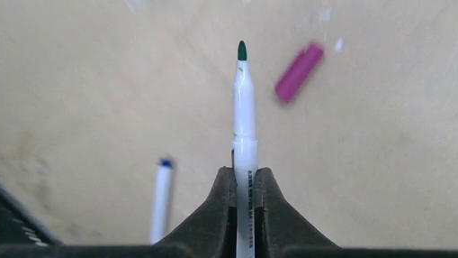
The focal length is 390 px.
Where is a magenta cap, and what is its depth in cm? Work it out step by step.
Location: (309, 58)
Edges: (279, 98), (318, 44)
Apparent size = sqrt((318 - 279)**2 + (98 - 44)**2) = 67 px
Real size ~ 4.1 cm
Distance from the camera = focal length * real size / apparent size = 390 * 4.1 / 67 = 23.9 cm
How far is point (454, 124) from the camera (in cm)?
23.4
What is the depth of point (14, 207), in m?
0.299
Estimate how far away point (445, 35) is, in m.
0.236
